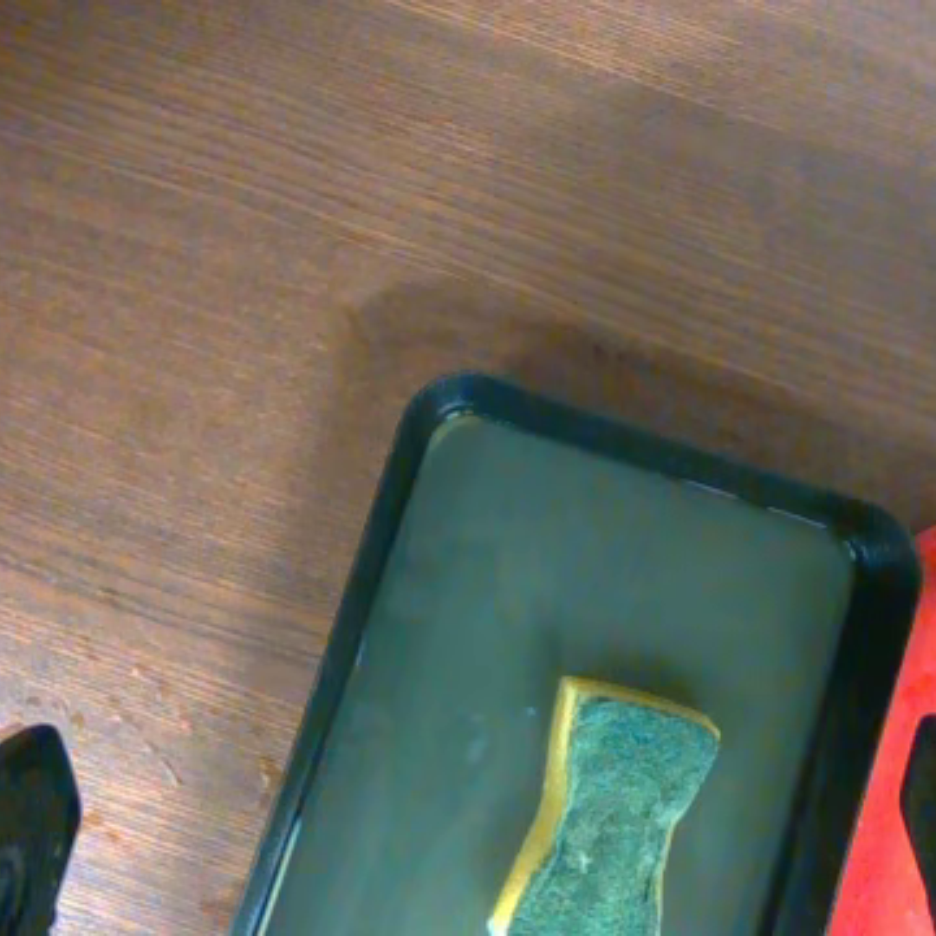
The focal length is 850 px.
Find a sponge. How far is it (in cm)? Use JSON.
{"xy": [635, 744], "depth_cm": 29.3}
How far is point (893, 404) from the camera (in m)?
0.342
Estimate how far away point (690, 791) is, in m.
0.294
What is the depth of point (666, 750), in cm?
29.4
